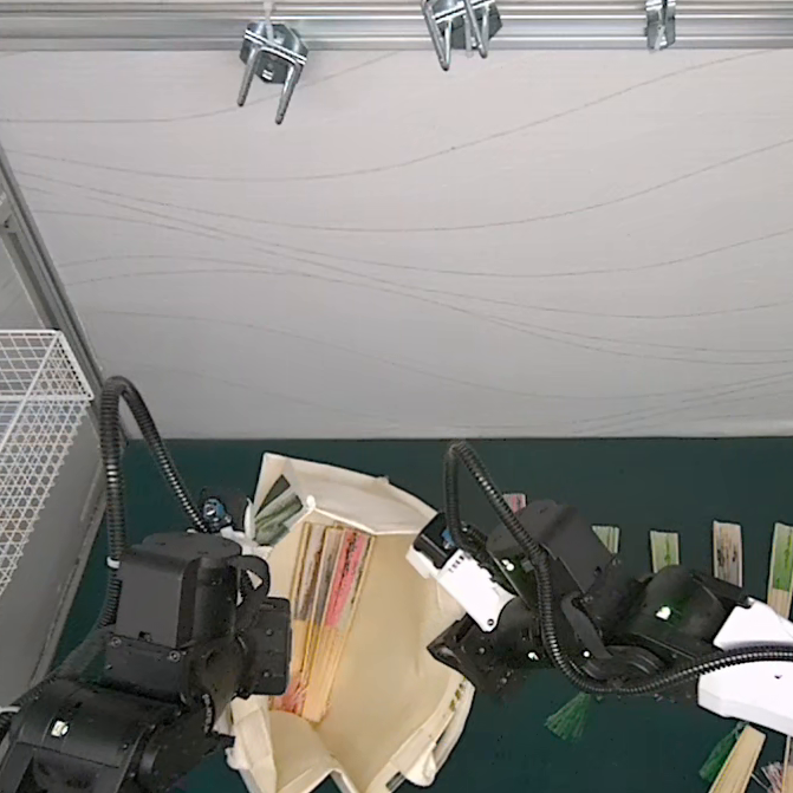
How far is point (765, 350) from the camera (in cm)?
115.9
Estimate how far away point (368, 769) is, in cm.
76.4
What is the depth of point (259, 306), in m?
1.075
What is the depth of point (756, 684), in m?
0.507
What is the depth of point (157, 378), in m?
1.189
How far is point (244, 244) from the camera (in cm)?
102.3
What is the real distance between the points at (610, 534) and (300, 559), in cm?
41.2
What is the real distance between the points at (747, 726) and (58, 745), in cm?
38.4
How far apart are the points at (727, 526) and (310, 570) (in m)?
0.544
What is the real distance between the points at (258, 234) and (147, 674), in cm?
68.0
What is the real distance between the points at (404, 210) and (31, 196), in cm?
41.9
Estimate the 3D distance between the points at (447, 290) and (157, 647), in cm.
69.0
